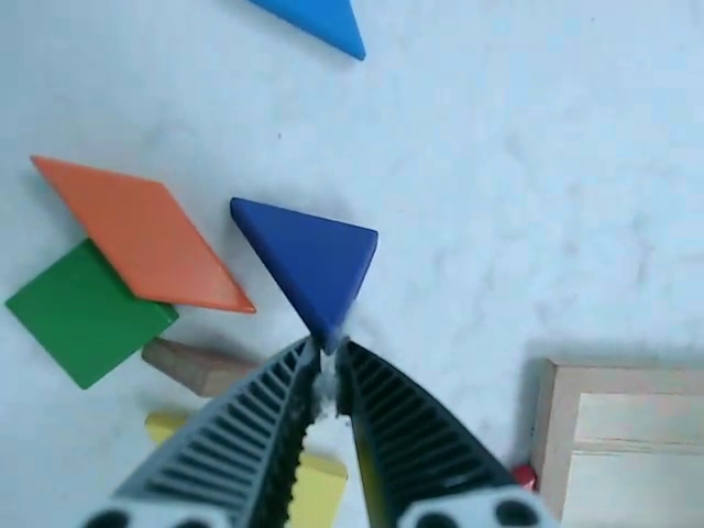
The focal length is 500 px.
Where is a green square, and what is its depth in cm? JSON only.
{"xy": [85, 314], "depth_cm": 14.7}
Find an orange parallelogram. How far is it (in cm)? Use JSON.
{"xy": [141, 233], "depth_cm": 14.1}
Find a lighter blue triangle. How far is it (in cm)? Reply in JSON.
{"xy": [314, 17], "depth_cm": 14.0}
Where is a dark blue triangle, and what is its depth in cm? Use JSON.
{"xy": [311, 257], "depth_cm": 13.9}
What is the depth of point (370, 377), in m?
0.111
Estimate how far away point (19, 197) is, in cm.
14.8
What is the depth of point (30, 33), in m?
0.141
